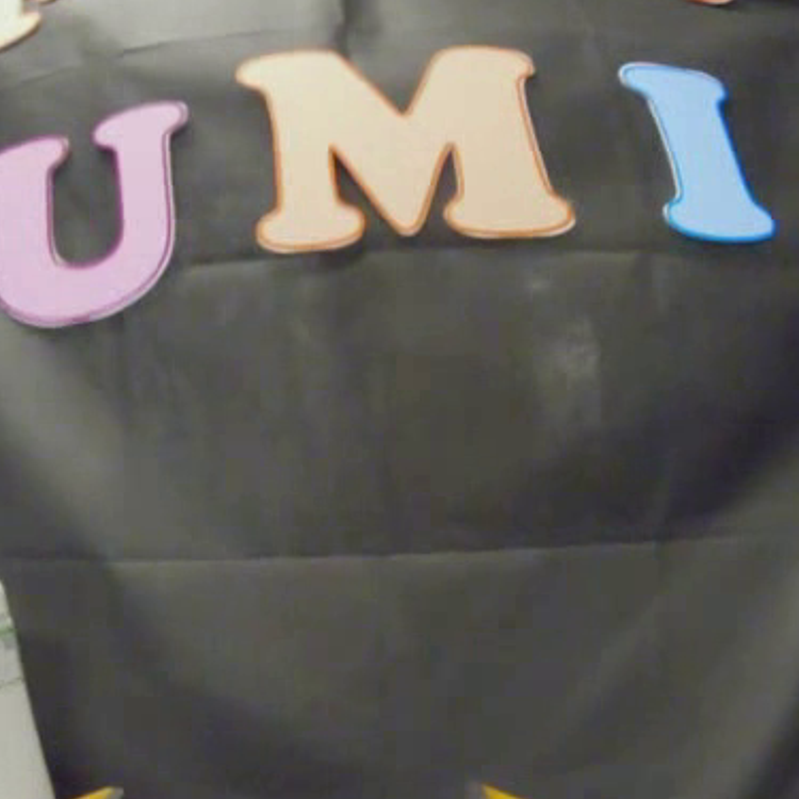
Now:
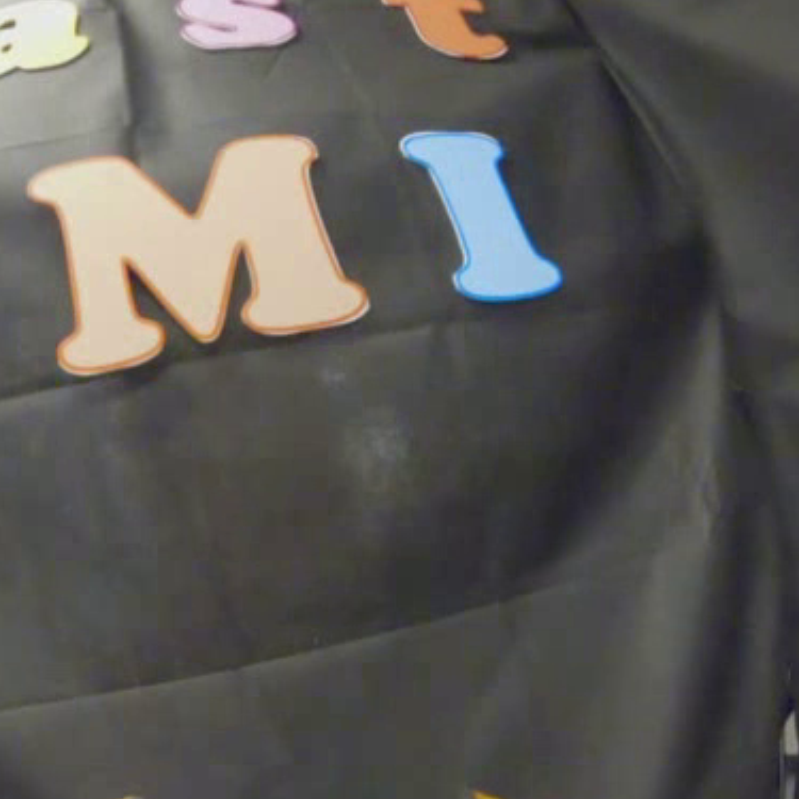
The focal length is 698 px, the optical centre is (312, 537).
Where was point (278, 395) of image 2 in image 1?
[473, 295]
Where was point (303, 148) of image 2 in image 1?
[519, 63]
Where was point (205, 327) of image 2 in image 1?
[406, 220]
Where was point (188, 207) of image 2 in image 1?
[398, 105]
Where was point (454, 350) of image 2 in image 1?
[656, 280]
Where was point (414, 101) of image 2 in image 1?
[636, 32]
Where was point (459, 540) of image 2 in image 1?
[627, 470]
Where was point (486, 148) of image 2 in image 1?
[708, 87]
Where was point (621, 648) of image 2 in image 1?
[759, 614]
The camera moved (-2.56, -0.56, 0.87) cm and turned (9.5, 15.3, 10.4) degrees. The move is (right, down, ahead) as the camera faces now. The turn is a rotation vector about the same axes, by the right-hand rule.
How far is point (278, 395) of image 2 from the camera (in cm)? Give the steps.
Match in image 1: (473, 295)
Lens distortion: too large to triangulate
Depth by eye ≈ 69.1 cm
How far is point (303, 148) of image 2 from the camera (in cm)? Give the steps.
Match in image 1: (519, 63)
Lens distortion: too large to triangulate
Depth by eye ≈ 71.0 cm
